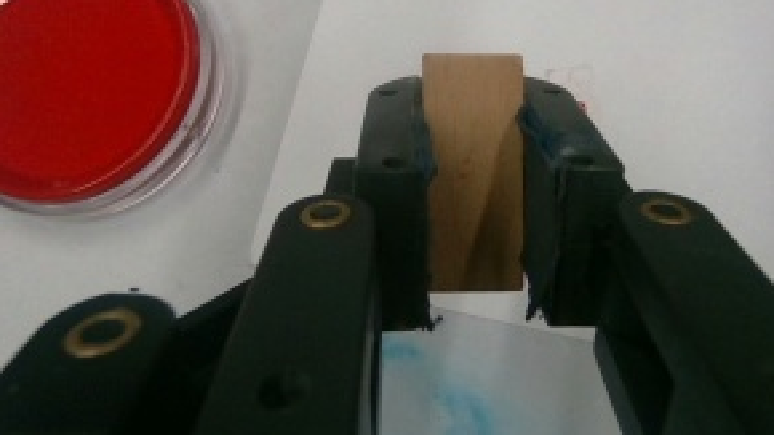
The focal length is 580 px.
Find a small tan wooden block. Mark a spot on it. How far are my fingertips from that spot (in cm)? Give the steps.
Where the fingertips would meet: pixel (461, 140), depth: about 10.8 cm
Small tan wooden block: pixel (471, 81), depth: about 9.6 cm
Forward = object depth - fingertip depth = 9.6 - 10.8 = -1.2 cm
Right of the fingertips: about 0.1 cm
Down from the fingertips: about -0.9 cm
Total distance = sqrt(forward^2 + right^2 + down^2) = sqrt((-1.2)^2 + 0.1^2 + (-0.9)^2) = 1.5 cm
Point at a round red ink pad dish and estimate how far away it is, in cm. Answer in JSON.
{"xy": [78, 76], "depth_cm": 16.0}
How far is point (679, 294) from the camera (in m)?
0.063
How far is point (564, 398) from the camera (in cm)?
14.3
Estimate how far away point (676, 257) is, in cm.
6.9
